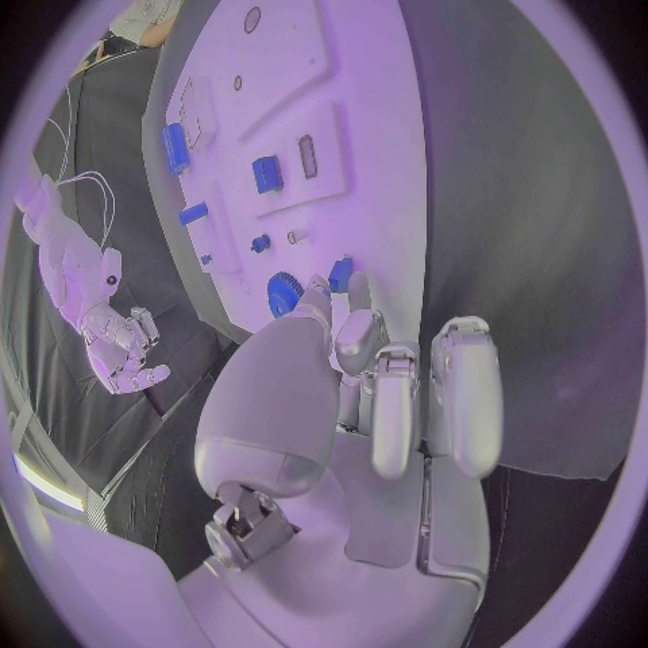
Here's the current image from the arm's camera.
Operator: Depth reading at the surface at (292, 149)?
Robot: around 0.112 m
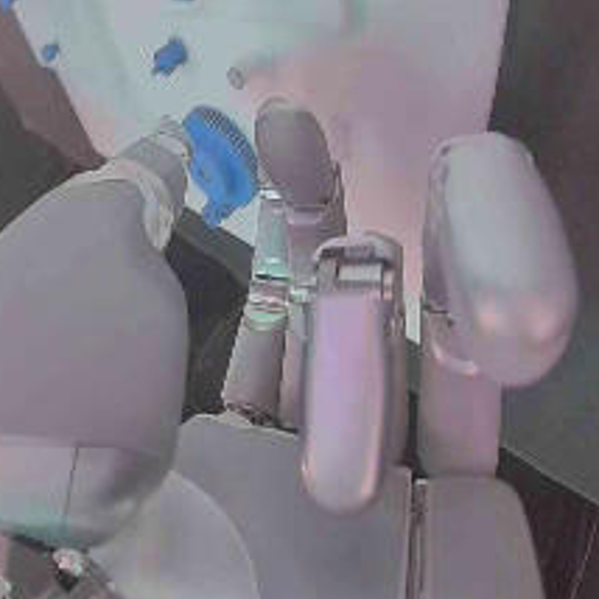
Operator: Depth reading at the surface at (286, 1)?
Robot: around 0.121 m
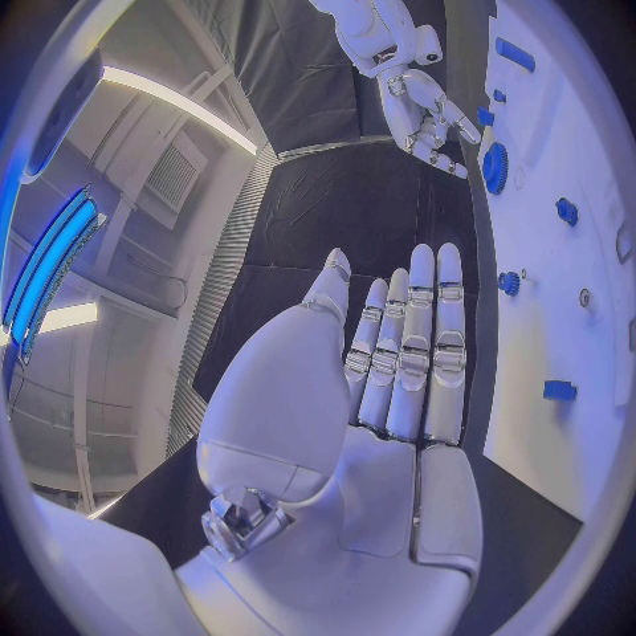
Operator: Depth reading at the surface at (208, 372)?
Robot: around 0.991 m
